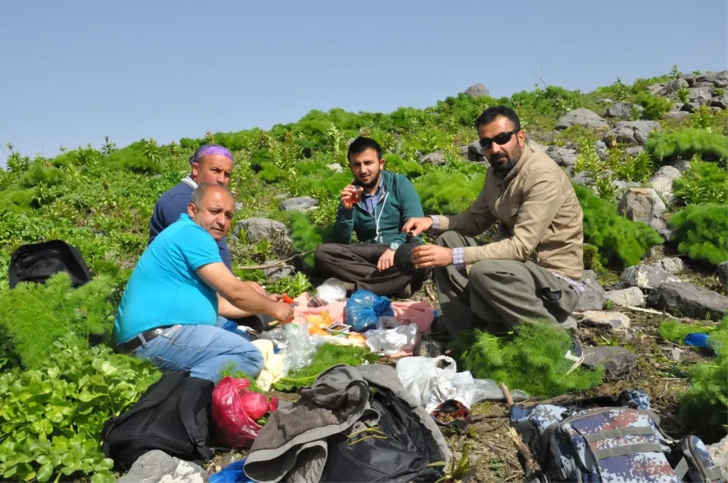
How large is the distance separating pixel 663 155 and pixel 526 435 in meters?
7.70

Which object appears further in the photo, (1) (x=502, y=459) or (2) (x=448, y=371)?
(2) (x=448, y=371)

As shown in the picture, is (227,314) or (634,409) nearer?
(634,409)

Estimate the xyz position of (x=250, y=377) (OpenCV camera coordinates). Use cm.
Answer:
(-76, 91, 389)

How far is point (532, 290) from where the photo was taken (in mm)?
4168

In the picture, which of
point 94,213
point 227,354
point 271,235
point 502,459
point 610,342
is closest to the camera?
point 502,459

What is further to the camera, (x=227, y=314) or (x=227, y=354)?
(x=227, y=314)

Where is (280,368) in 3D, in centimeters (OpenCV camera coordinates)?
(-61, 92, 424)

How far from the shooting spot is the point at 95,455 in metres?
3.07

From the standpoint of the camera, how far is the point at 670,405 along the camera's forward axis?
374 centimetres

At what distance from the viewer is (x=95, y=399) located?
3225 mm

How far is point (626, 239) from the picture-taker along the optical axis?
645 cm

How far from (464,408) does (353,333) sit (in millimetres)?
1769

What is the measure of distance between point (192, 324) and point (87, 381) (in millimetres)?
837

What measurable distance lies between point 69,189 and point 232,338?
8.03 meters

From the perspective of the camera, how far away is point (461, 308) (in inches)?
185

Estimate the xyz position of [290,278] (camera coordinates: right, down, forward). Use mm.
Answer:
(-875, 447, 6949)

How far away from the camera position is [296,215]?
7562 millimetres

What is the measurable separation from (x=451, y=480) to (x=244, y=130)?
47.4 feet

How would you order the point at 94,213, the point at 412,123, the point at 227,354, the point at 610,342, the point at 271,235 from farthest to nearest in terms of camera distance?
1. the point at 412,123
2. the point at 94,213
3. the point at 271,235
4. the point at 610,342
5. the point at 227,354

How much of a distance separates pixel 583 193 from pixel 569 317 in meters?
2.82

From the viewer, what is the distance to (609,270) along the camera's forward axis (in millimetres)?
6461

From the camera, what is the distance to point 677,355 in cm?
439
